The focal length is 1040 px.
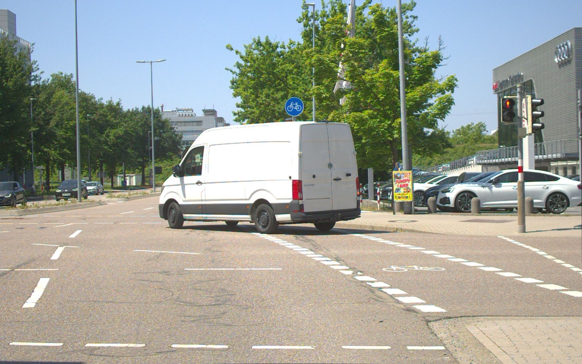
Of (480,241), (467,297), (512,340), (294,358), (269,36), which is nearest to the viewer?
(294,358)

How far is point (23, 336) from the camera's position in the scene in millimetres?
9089

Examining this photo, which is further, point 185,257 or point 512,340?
point 185,257

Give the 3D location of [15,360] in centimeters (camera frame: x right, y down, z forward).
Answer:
(-213, 140, 808)

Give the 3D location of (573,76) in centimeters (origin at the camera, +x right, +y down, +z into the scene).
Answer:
(2152, -762, 7864)

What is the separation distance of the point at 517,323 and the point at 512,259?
6.54 metres

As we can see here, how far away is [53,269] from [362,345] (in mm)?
7467

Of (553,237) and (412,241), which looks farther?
(553,237)

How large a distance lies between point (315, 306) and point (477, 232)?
1322cm

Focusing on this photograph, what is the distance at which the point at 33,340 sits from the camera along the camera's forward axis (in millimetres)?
8901

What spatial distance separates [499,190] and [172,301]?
22.3 metres

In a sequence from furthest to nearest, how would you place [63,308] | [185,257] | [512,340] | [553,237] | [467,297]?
[553,237] > [185,257] > [467,297] > [63,308] > [512,340]

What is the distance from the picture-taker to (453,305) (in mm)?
11196

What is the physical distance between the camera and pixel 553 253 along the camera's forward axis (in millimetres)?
17385

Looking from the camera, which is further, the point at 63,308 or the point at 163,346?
the point at 63,308

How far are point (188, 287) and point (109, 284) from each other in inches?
42.5

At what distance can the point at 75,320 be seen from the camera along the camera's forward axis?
10146 millimetres

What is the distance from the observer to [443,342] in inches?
351

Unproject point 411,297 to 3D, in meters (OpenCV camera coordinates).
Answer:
(1.39, 1.34, 11.81)

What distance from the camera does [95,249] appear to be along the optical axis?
18.9 metres

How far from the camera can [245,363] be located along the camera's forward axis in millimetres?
7960

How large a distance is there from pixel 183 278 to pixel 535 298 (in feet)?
15.7

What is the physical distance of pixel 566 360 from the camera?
26.1 ft
